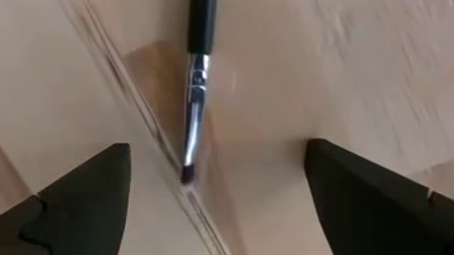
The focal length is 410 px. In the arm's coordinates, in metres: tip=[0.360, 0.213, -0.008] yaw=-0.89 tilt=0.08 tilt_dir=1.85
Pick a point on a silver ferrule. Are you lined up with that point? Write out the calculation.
Silver ferrule: at (198, 59)
Where the gripper would land: (227, 155)
Offset right in the image ≈ -0.008 m
Offset up in the image ≈ 0.027 m
Image right, in the arm's axes = (cos(yaw), sin(yaw)) = (cos(-0.89), sin(-0.89)) = (0.629, -0.777)
Image up, in the arm's axes = (-sin(yaw), cos(yaw)) = (0.777, 0.629)
Move = offset right × image right + offset up × image up = -0.008 × (0.629, -0.777) + 0.027 × (0.777, 0.629) = (0.016, 0.023) m
Target = tip + move = (0.360, 0.213) + (0.016, 0.023) = (0.376, 0.236) m
Length of the move = √(0.016² + 0.023²) = 0.028 m
Lined up (within 0.02 m)? 0.028 ≥ 0.02, so no
